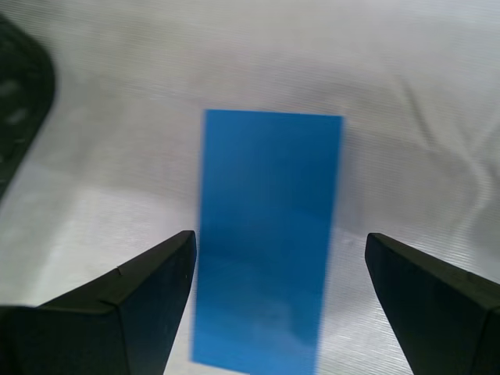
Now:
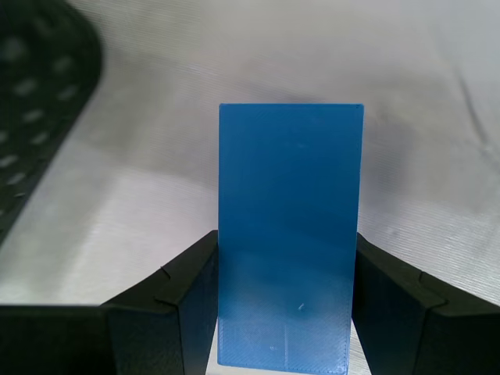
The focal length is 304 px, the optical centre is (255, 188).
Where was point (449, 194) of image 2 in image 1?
[403, 199]
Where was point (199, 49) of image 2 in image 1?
[149, 68]
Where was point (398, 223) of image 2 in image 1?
[354, 232]
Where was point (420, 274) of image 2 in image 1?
on the gripper
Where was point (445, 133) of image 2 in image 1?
[394, 138]
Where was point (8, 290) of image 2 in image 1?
out of view
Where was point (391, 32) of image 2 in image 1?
[333, 42]
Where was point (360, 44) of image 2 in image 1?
[304, 55]
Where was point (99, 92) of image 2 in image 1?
[54, 114]
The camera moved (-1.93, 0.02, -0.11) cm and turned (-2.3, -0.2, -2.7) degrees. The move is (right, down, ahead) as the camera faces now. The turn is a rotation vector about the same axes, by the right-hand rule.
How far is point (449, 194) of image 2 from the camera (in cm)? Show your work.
Match in image 1: (403, 199)
Lens distortion: small
Without the rotation = (403, 199) rotated by (2.3, 0.2, 2.7) degrees = (404, 194)
Parallax in x = 404 - 449 = -45 px
Pixels from centre = 404 - 255 = 149 px
Depth = (focal length · move right - pixels from centre · move ahead) / parallax = (304 · (-1.93) - 149 · (-0.11)) / (-45) = (-586.72 - (-16.39)) / (-45) = -570.33 / (-45) = 12.7 cm
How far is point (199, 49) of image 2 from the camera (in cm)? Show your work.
Match in image 1: (149, 68)
Lens distortion: small
Without the rotation = (149, 68) rotated by (2.3, 0.2, 2.7) degrees = (155, 49)
Parallax in x = 155 - 199 = -44 px
Pixels from centre = 155 - 255 = -100 px
Depth = (focal length · move right - pixels from centre · move ahead) / parallax = (304 · (-1.93) - (-100) · (-0.11)) / (-44) = (-586.72 - 11) / (-44) = -597.72 / (-44) = 13.6 cm
